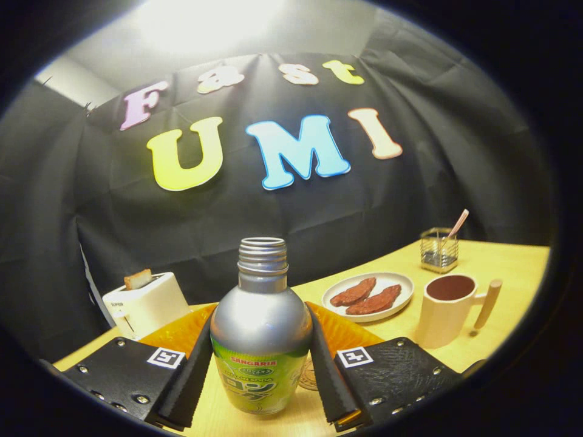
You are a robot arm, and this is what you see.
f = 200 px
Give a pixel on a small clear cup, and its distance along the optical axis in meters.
I can't answer that: there isn't a small clear cup in the photo.

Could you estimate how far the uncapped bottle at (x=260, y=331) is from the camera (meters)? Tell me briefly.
Along the camera's viewing axis, the uncapped bottle at (x=260, y=331) is 0.085 m out.

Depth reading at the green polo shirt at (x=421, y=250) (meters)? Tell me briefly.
I don't see a green polo shirt.

